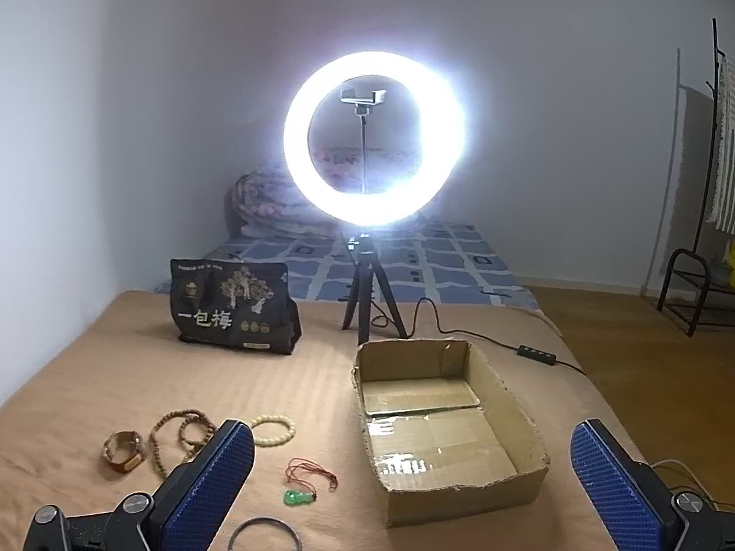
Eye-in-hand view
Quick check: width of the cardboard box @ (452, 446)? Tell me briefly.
Maybe 0.187 metres.
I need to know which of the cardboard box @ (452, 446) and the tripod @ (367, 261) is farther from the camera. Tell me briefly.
The tripod.
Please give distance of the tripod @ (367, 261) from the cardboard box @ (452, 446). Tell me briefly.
Roughly 0.310 metres.
